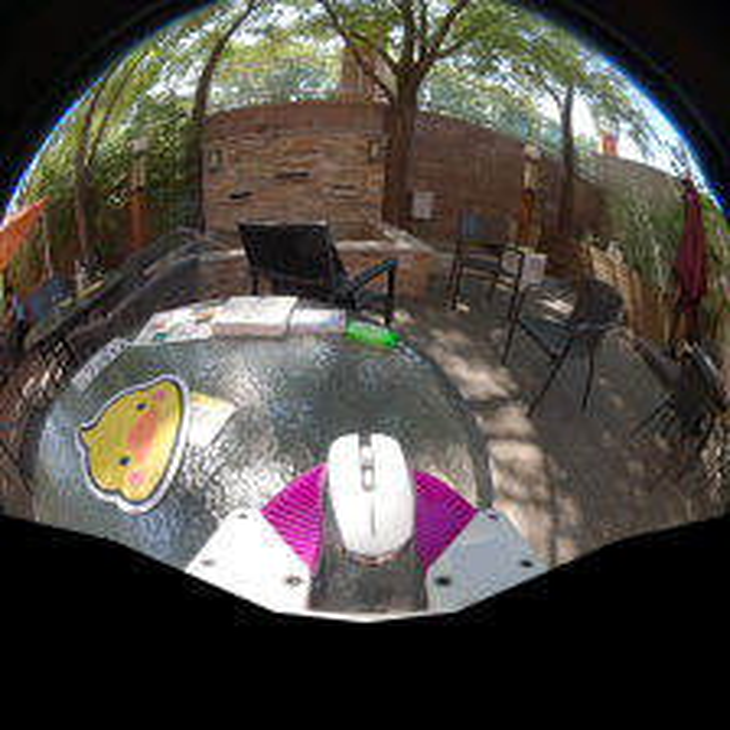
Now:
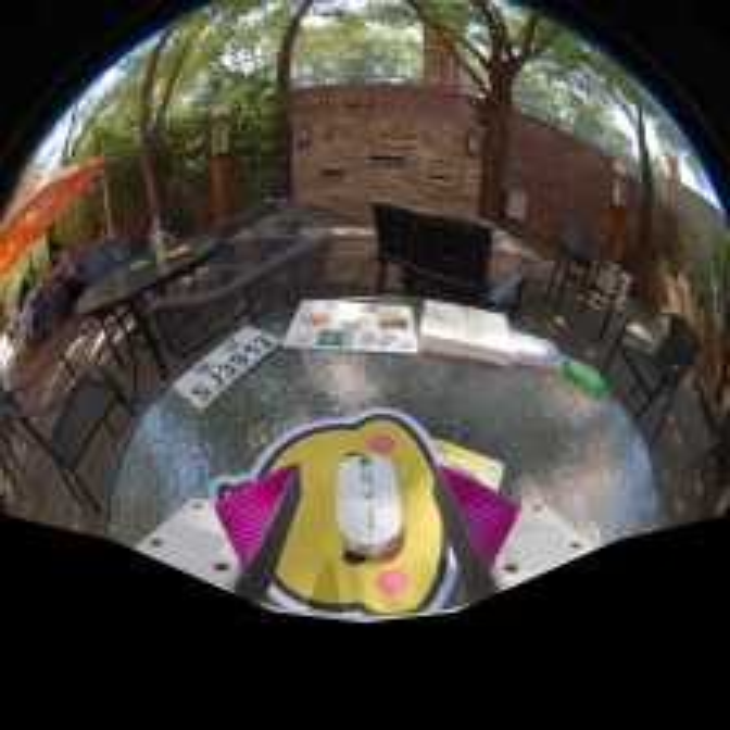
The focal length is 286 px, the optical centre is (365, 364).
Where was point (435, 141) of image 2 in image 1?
[337, 153]
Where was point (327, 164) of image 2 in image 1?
[235, 188]
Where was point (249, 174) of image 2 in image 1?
[164, 205]
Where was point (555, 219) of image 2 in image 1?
[464, 213]
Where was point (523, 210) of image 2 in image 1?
[428, 208]
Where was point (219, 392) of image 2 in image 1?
[92, 380]
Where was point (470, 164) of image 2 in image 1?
[373, 171]
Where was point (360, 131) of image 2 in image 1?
[265, 152]
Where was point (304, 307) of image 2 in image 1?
[153, 318]
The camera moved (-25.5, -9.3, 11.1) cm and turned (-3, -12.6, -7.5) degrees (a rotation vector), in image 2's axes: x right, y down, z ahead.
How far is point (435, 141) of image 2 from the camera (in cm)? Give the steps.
Match in image 1: (337, 153)
Lens distortion: too large to triangulate
Depth ≈ 286.0 cm
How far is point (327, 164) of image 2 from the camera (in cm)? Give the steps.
Match in image 1: (235, 188)
Lens distortion: too large to triangulate
Depth ≈ 316.8 cm
